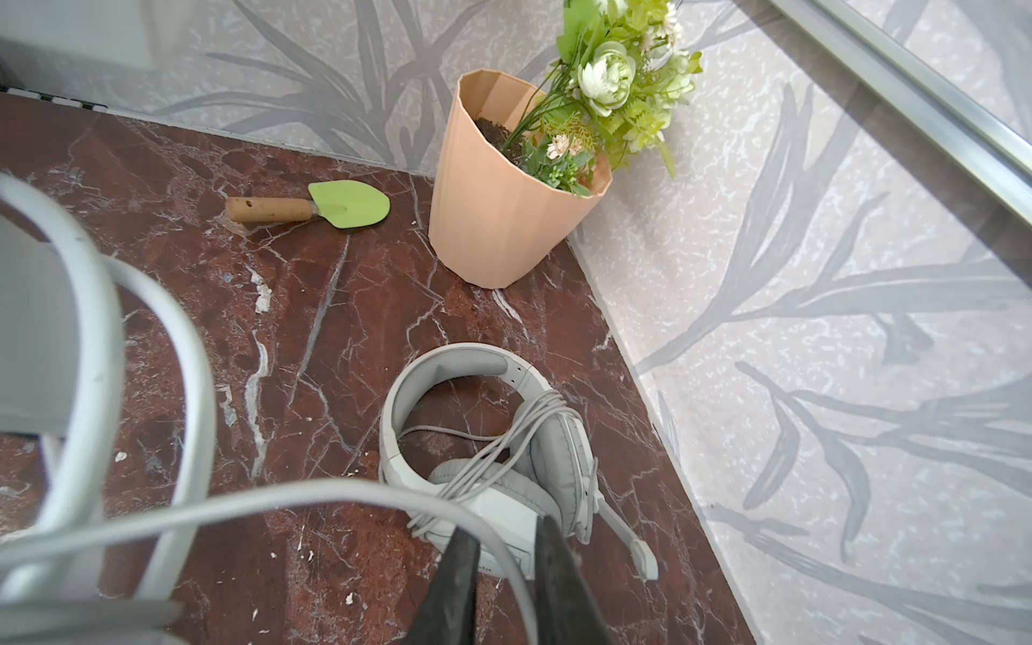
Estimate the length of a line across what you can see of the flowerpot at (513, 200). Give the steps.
Actual size ≈ 16.6 cm
Edges: (446, 131), (556, 244)
Size in the image = √((556 - 446)² + (244 - 131)²) = 158 px
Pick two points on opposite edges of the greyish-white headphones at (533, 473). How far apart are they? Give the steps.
Actual size ≈ 23.6 cm
Edges: (395, 381), (654, 555)
Size in the image = √((654 - 395)² + (555 - 381)²) = 312 px
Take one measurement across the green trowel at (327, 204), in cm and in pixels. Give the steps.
Actual size ≈ 18.4 cm
Edges: (226, 204), (389, 204)
Size in the image = 389 - 226 = 163 px
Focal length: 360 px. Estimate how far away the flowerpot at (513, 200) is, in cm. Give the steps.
Depth = focal length × actual size / size in the image = 360 × 16.6 / 158 = 37.8 cm
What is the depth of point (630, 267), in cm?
60.2
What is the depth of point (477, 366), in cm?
39.0
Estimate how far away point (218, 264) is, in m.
0.359
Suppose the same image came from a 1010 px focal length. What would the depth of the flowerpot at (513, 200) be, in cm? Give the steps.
Depth = focal length × actual size / size in the image = 1010 × 16.6 / 158 = 106.1 cm
